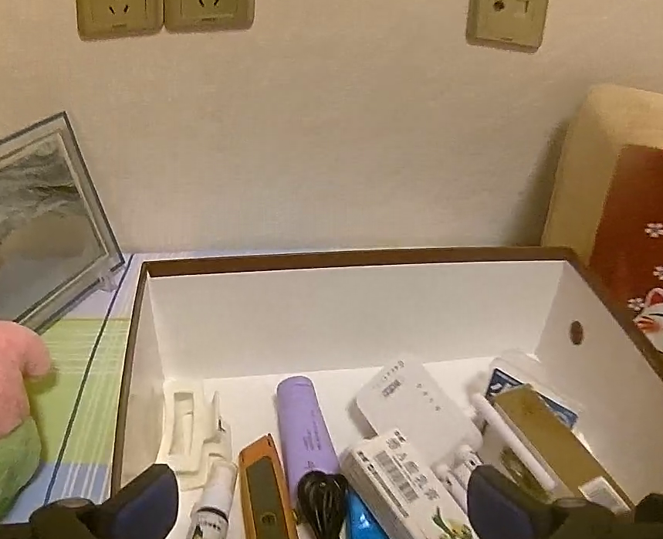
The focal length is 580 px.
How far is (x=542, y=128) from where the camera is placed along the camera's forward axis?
61.2cm

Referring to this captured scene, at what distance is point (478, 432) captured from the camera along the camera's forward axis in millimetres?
378

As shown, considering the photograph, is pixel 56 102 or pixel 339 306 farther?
pixel 56 102

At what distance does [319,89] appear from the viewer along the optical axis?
56.2cm

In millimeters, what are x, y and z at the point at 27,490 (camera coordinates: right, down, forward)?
(-221, 154, 351)

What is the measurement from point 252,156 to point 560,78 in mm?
347

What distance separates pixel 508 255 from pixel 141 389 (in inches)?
11.64

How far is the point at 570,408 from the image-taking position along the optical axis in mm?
389

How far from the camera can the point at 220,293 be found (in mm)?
417

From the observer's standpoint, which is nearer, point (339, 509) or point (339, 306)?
point (339, 509)

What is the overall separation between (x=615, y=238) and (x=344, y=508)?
0.992 ft

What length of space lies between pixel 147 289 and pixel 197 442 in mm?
115

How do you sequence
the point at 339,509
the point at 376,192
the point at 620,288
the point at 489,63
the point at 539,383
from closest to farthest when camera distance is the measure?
the point at 339,509, the point at 539,383, the point at 620,288, the point at 489,63, the point at 376,192

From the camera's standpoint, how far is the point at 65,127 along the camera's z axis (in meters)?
0.52

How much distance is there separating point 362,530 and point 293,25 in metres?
0.45

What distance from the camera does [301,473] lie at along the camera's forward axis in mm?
374

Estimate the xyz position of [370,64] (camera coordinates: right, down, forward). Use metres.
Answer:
(0.039, -0.207, 0.555)

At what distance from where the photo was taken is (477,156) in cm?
62.2

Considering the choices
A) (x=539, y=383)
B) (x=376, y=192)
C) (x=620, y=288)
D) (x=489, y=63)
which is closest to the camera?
(x=539, y=383)

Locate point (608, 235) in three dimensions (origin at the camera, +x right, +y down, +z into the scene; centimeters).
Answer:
(22.7, -3.3, 43.5)

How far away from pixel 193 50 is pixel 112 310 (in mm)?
266

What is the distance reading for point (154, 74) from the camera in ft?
1.73

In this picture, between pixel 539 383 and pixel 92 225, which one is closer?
pixel 539 383
